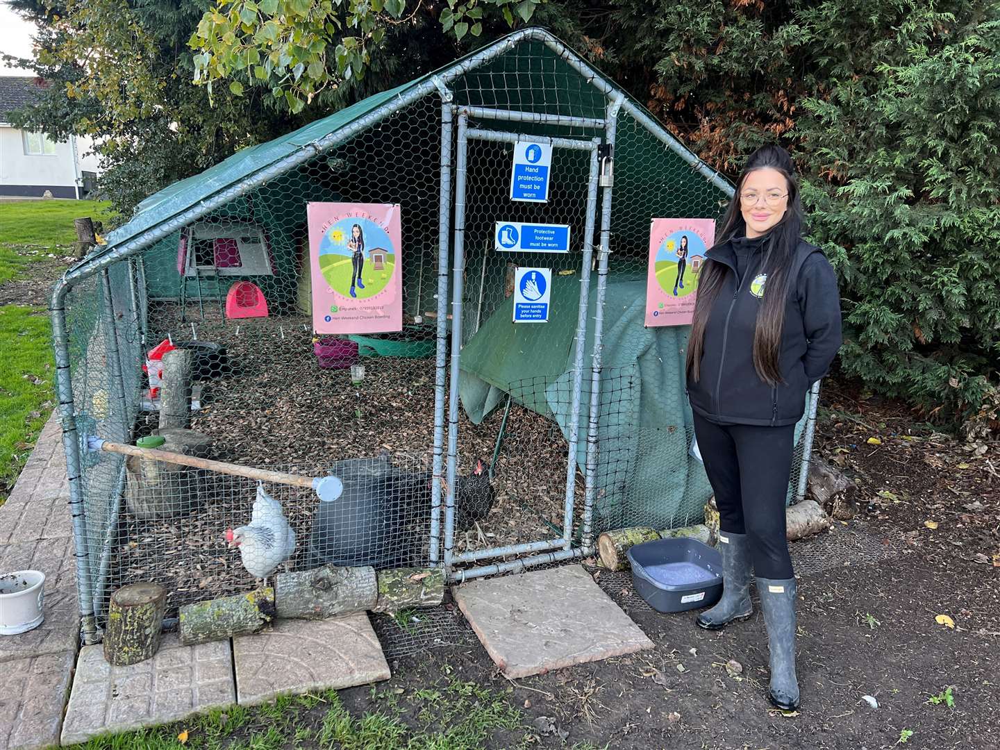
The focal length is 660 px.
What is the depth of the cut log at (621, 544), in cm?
366.4
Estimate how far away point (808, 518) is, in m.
4.078
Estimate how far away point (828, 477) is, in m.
4.371
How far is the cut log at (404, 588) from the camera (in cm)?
317.2
